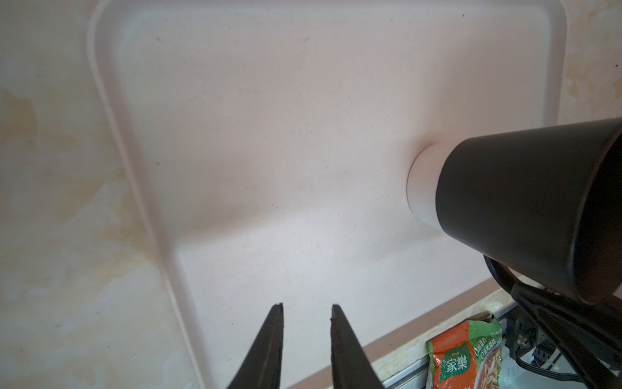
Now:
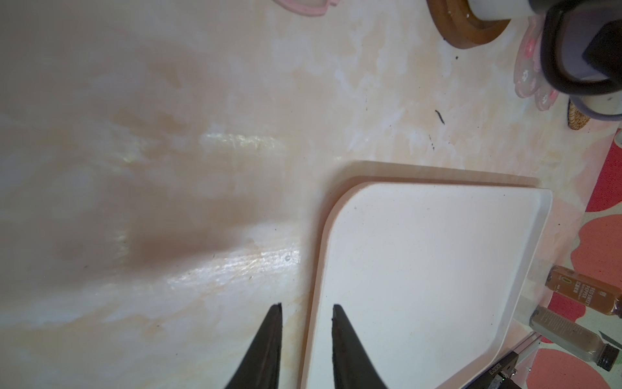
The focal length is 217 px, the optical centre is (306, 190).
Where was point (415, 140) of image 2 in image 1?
out of view
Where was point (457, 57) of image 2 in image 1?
out of view
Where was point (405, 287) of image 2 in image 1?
[313, 158]
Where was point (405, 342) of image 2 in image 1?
[350, 238]
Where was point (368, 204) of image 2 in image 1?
[182, 34]
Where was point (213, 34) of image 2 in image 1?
out of view
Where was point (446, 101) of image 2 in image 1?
out of view
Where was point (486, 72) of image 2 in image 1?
out of view
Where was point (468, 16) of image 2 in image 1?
out of view
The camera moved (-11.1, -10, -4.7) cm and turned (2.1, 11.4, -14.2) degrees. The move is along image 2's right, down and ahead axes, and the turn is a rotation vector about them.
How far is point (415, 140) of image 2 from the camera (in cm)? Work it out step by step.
In image 1: out of view, so can't triangulate
Depth by eye: about 16.3 cm
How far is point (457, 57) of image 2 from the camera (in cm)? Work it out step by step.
In image 1: out of view, so can't triangulate
Depth by eye: about 16.4 cm
